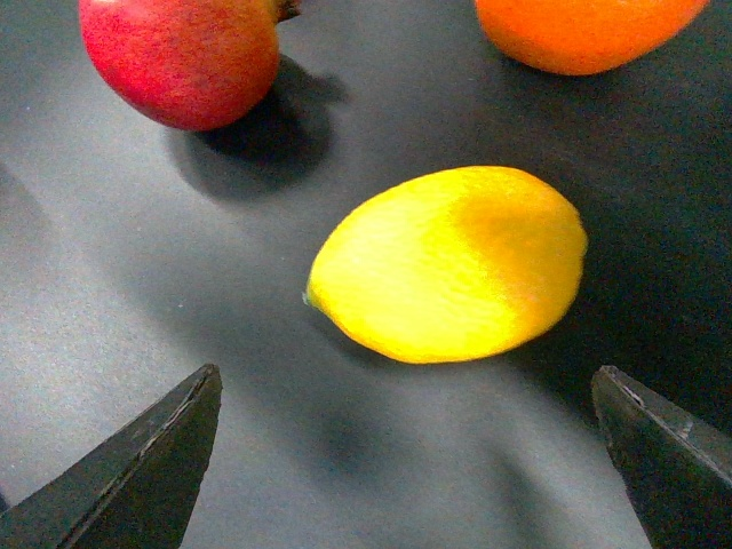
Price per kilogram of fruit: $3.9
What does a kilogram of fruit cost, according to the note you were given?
A kilogram of fruit costs $3.9.
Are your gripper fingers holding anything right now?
No, nothing is held.
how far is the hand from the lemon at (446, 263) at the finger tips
1.4in
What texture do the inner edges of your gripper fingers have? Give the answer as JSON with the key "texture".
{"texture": "ridged"}
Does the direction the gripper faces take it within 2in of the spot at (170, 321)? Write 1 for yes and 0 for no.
0
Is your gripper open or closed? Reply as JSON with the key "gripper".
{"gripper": "open"}
